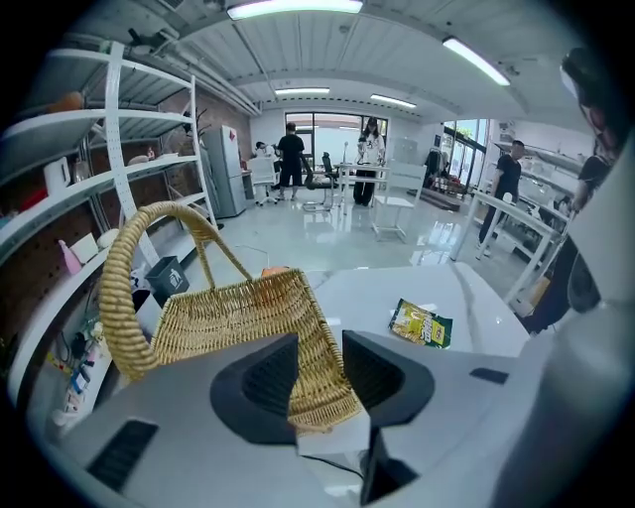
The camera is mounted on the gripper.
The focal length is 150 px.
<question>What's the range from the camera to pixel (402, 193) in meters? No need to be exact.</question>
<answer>Pixel (402, 193) lies at roughly 4.4 m from the camera.</answer>
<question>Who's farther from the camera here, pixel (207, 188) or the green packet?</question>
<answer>Between pixel (207, 188) and the green packet, the greater distance from the camera belongs to pixel (207, 188).</answer>
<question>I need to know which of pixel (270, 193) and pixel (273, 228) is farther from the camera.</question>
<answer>Of pixel (270, 193) and pixel (273, 228), the one farther from the camera is pixel (270, 193).</answer>
